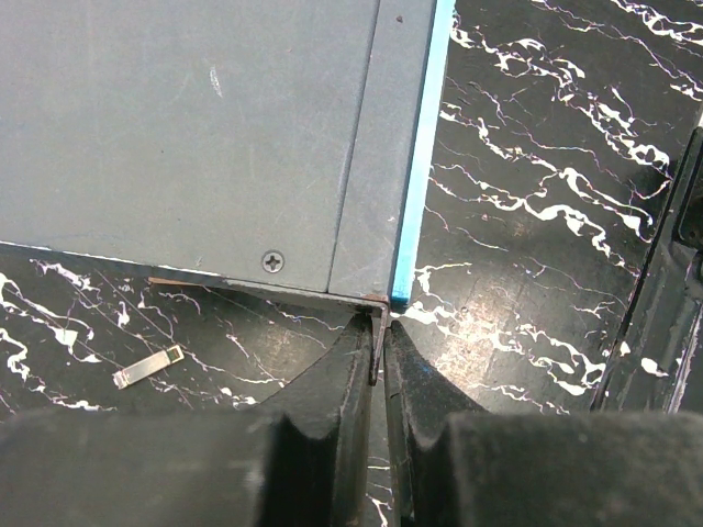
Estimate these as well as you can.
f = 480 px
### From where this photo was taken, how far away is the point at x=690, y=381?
43 cm

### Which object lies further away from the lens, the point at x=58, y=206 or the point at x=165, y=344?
The point at x=165, y=344

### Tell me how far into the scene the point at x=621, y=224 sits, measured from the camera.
46 cm

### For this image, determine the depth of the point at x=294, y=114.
12 cm

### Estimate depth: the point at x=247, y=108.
12 cm

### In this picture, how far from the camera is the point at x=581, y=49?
49 cm

